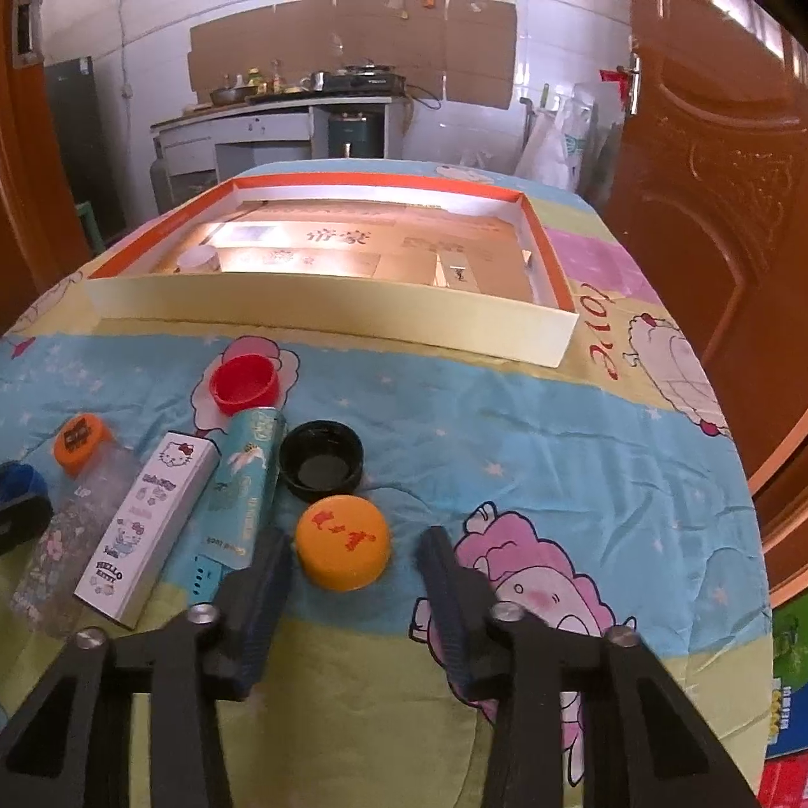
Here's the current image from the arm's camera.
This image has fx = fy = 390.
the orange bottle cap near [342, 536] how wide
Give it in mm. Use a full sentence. The physical width of the orange bottle cap near [342, 536] comes out to 28 millimeters.
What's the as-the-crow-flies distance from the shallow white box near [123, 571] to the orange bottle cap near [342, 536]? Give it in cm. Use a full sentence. A string stretched from the shallow white box near [123, 571] to the orange bottle cap near [342, 536] would measure 7.5 centimeters.
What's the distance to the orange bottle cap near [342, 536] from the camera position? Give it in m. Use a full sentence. Measured from the camera, the orange bottle cap near [342, 536] is 0.117 meters away.
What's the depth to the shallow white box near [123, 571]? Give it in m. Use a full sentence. The camera sees the shallow white box near [123, 571] at a depth of 0.108 meters.
